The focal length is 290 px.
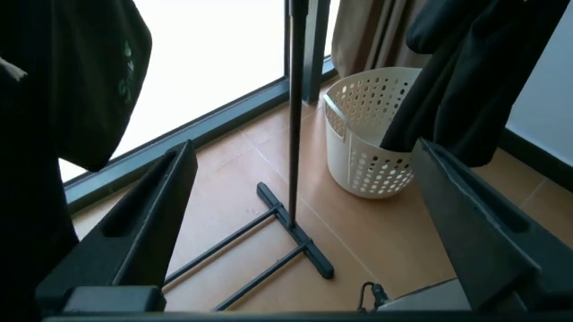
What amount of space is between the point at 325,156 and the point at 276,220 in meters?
0.351

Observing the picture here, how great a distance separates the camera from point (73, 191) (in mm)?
1043

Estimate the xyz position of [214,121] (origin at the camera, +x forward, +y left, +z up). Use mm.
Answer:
(1272, 306, 173)

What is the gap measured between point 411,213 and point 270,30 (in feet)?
3.110

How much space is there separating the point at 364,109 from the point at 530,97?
614 millimetres

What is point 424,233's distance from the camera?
1081 mm

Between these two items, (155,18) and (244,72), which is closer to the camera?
(155,18)

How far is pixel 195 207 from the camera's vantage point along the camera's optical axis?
3.532 feet

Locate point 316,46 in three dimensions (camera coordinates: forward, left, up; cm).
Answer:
(115.7, -12.4, 45.2)

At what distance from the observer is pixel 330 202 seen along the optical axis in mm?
1122

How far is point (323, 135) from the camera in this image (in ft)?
4.276

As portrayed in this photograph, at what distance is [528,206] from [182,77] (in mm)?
1477

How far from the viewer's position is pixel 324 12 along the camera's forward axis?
1.068 meters

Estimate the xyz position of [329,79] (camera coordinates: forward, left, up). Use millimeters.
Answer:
(1468, -220, 411)

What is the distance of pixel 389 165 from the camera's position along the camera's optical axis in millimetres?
885

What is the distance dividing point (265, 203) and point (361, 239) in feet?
1.217

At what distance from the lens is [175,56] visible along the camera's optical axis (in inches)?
43.37

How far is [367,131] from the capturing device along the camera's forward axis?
1223 millimetres

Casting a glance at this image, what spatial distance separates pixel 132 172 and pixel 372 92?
0.969 meters
